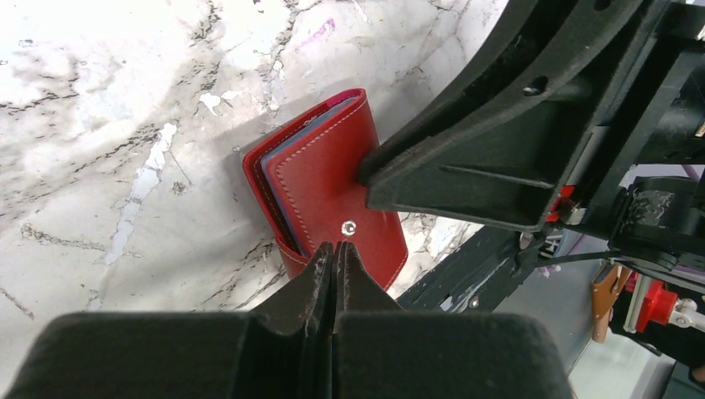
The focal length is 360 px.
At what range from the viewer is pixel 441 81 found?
0.788 ft

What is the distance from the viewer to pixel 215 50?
0.143 m

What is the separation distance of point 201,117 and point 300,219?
5.8cm

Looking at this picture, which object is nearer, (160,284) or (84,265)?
(84,265)

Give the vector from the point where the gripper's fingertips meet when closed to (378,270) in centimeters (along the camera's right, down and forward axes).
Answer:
(2.0, 1.8, 4.8)

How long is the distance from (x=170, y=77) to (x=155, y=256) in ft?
0.238

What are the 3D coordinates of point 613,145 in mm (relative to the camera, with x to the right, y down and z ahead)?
(105, -24, 145)

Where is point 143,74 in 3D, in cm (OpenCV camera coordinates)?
(-7.7, -4.7, 13.0)

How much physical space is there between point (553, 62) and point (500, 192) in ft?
0.194

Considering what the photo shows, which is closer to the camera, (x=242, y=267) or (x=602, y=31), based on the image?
(x=602, y=31)

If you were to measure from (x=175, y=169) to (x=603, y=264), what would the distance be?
79.4cm

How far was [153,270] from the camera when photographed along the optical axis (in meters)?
0.151

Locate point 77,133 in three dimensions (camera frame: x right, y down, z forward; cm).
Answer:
(-9.5, -2.4, 12.2)

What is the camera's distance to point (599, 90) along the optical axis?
0.129 metres

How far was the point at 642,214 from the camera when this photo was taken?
1.130 feet

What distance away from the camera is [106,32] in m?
0.119

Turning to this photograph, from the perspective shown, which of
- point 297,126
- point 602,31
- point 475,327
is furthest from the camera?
point 297,126

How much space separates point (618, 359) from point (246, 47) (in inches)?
122.87

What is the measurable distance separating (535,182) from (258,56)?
0.131m

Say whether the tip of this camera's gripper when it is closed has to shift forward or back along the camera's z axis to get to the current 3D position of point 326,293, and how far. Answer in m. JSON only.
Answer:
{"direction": "back", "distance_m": 0.056}

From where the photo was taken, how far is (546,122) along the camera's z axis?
148 mm

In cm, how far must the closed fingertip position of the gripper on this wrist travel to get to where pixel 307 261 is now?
1.9

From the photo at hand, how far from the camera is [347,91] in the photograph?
182 mm

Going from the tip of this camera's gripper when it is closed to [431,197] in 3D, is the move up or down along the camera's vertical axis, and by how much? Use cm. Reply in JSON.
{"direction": "up", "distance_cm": 2.2}

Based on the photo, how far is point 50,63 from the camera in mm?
113

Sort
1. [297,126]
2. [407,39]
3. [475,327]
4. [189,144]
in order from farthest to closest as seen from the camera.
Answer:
[407,39], [297,126], [189,144], [475,327]

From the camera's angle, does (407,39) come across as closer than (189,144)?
No
